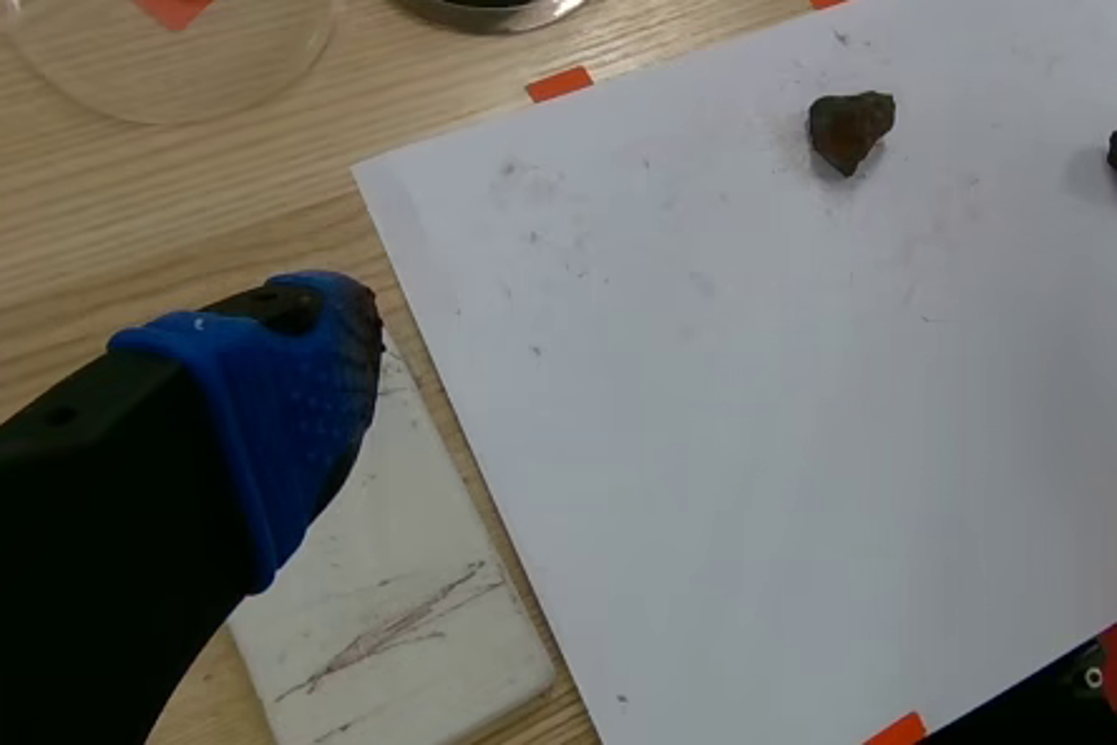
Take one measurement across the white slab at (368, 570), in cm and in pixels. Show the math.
True span ≈ 6.2 cm
Edge pixels: (233, 638), (479, 516)
Span in pixels = √((479 - 233)² + (638 - 516)²) = 275 px
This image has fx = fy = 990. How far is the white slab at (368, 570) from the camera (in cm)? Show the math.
Depth = focal length × true span / span in pixels = 990 × 6.2 / 275 = 22.3 cm
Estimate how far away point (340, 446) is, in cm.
10.2
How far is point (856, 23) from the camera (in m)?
0.34
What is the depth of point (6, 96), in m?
0.27
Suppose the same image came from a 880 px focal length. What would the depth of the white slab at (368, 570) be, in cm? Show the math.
Depth = focal length × true span / span in pixels = 880 × 6.2 / 275 = 19.8 cm
